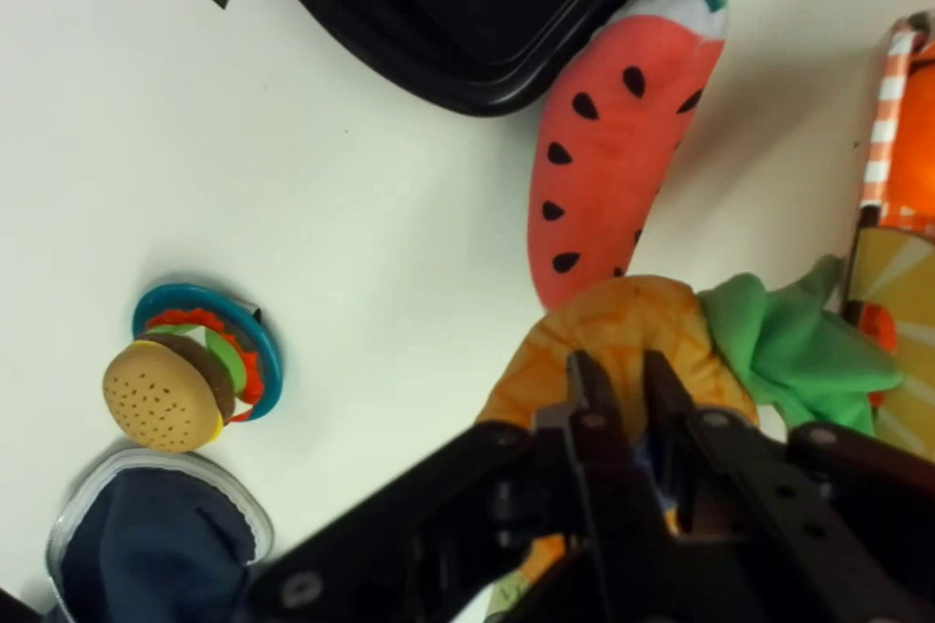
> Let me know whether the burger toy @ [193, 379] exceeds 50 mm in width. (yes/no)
yes
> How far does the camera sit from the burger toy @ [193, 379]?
34 cm
